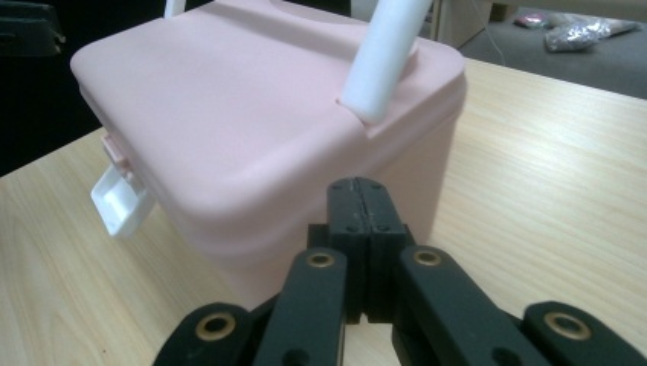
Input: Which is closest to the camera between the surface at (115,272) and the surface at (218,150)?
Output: The surface at (218,150)
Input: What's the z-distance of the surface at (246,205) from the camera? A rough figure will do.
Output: 5 inches
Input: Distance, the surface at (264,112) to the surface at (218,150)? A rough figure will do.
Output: 1 inch
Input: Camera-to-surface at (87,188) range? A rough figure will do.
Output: 14 inches
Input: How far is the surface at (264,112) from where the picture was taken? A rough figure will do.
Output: 6 inches
